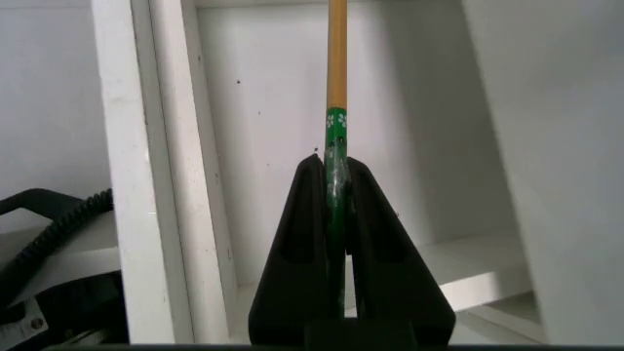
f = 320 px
The depth of the surface at [332, 127] is 12 cm.
Checking the surface at [235, 111] against the surface at [113, 251], the one with less depth is the surface at [235, 111].
The camera sees the surface at [266, 161] at a depth of 31 cm.
The camera is separated from the surface at [435, 137] by 33 cm.
